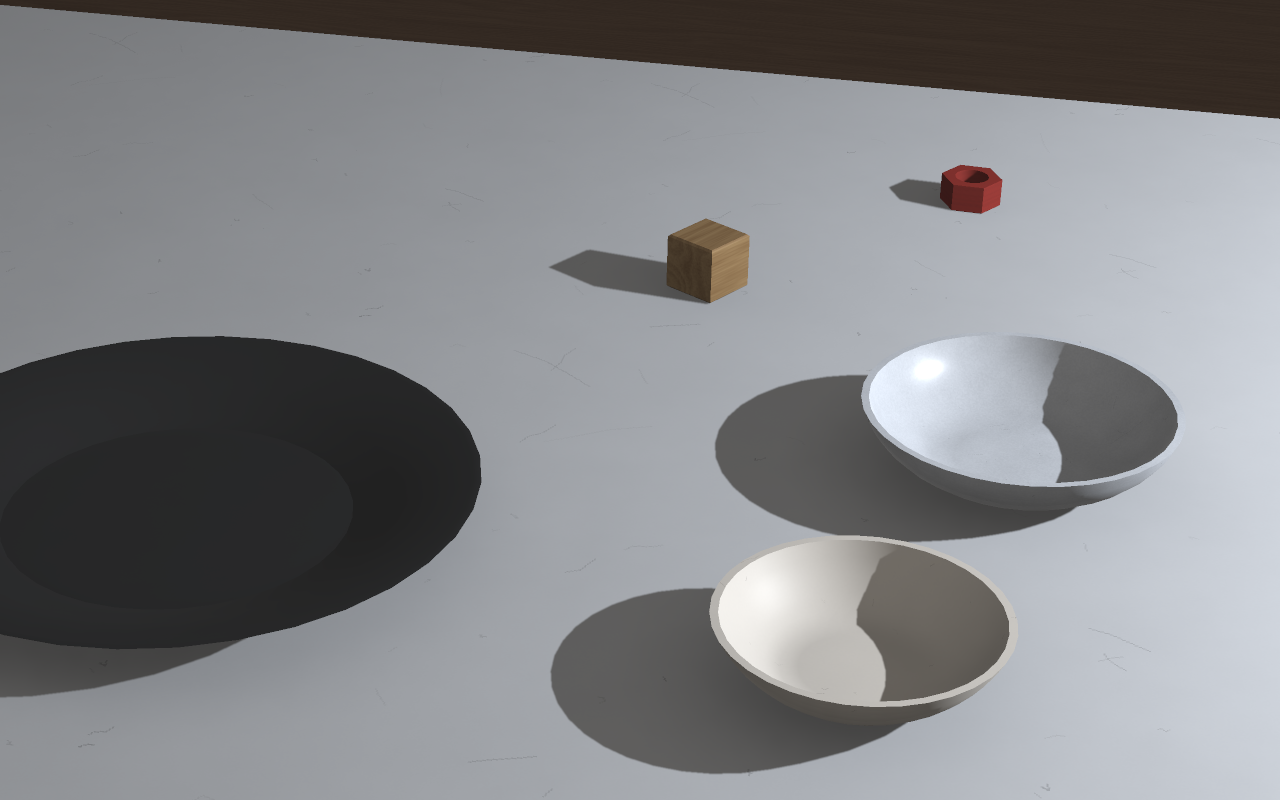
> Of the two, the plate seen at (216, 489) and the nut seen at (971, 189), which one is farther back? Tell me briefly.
The nut lies farther out.
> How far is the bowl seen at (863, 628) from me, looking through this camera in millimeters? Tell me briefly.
Close to 871 millimetres.
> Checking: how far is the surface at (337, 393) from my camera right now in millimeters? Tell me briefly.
993 millimetres.
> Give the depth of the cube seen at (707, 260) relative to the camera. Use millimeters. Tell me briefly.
I'd estimate 1095 millimetres.
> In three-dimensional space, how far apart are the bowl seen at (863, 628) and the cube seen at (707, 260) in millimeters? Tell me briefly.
About 270 millimetres.
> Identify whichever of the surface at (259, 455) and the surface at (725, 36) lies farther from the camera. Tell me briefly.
The more distant is the surface at (725, 36).
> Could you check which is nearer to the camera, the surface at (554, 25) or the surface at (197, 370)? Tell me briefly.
The surface at (197, 370).
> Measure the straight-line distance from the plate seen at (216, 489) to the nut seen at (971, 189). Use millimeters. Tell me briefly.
429 millimetres
